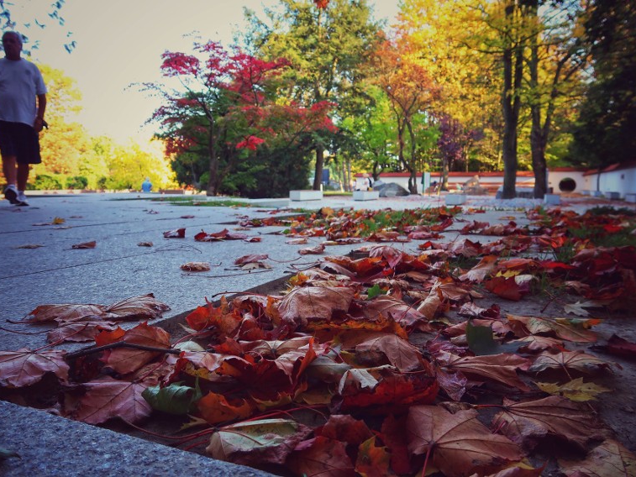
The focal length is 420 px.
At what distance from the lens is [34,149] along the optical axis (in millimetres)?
5822

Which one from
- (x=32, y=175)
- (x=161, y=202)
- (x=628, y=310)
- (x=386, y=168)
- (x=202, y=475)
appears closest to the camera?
(x=202, y=475)

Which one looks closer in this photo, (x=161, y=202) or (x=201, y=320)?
(x=201, y=320)

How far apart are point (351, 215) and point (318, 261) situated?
3.29 meters

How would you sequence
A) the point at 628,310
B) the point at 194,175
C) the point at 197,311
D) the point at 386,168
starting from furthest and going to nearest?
the point at 386,168 → the point at 194,175 → the point at 628,310 → the point at 197,311

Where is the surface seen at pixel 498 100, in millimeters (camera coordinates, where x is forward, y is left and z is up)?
(18785, -7948, 6091)

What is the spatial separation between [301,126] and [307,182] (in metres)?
4.01

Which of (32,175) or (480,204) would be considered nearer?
(480,204)

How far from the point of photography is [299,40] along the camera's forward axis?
20454 mm

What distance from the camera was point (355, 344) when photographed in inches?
42.6

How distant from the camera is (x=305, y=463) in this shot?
2.17ft

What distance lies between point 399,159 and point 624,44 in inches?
1179

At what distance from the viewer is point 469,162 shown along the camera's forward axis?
35.8 m

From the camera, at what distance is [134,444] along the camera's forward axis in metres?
0.64

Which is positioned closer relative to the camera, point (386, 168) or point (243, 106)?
point (243, 106)

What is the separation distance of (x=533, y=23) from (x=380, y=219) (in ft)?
23.3

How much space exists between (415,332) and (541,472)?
2.07 ft

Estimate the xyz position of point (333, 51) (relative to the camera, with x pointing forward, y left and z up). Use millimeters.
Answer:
(20396, -757, 9021)

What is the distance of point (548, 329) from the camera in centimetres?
123

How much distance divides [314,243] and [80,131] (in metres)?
36.5

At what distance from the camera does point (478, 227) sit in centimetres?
380

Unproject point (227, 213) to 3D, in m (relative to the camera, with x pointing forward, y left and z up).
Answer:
(5.79, 1.25, 0.34)

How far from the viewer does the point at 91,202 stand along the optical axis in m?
9.12
